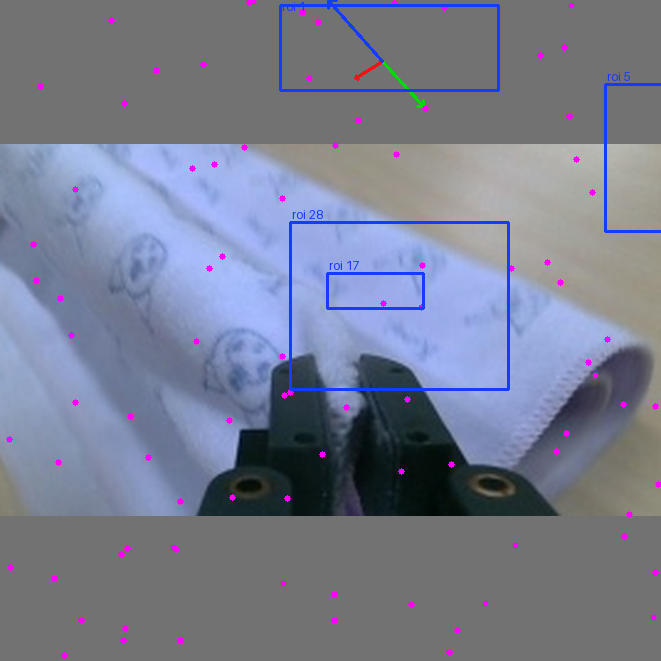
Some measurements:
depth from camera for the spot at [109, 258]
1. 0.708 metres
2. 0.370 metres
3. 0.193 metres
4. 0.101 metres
3.
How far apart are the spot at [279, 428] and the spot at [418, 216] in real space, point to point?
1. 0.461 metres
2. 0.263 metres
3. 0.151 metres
2.
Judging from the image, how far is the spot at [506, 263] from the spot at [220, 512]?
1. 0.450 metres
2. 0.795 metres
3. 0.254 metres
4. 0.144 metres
3.
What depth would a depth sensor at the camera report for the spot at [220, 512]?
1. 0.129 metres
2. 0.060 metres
2.
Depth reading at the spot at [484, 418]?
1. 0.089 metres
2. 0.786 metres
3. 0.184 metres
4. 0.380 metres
3.
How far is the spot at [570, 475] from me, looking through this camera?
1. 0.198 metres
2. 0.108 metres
1.
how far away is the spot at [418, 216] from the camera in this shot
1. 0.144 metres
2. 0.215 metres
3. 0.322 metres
3.
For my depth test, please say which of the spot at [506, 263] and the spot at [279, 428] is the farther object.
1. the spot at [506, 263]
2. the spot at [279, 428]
1.
